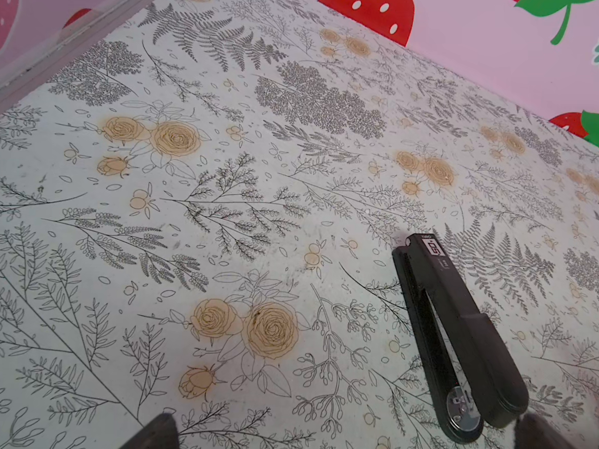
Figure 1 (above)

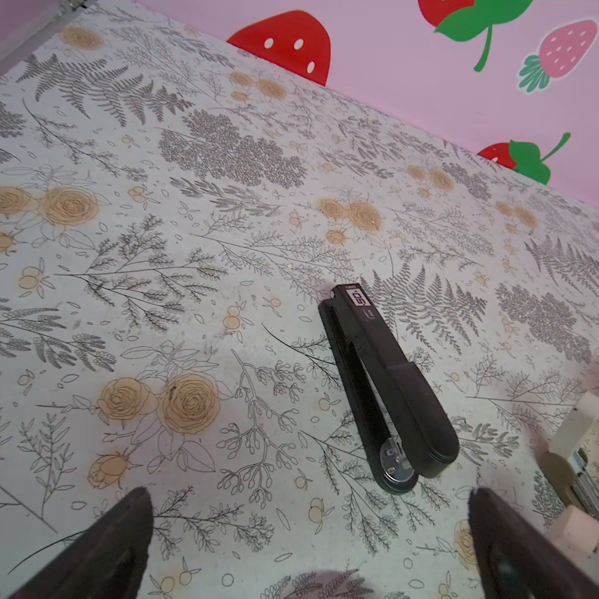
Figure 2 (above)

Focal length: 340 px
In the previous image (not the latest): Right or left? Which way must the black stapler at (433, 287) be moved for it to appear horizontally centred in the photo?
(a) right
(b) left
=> b
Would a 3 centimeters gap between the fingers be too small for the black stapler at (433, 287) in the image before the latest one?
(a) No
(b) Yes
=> b
